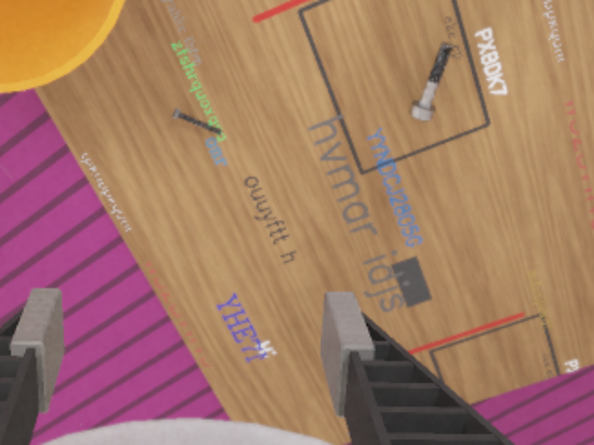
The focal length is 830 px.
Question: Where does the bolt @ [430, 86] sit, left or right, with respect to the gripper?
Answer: right

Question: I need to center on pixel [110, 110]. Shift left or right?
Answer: left

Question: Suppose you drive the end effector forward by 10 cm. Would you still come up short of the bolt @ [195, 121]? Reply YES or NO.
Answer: YES

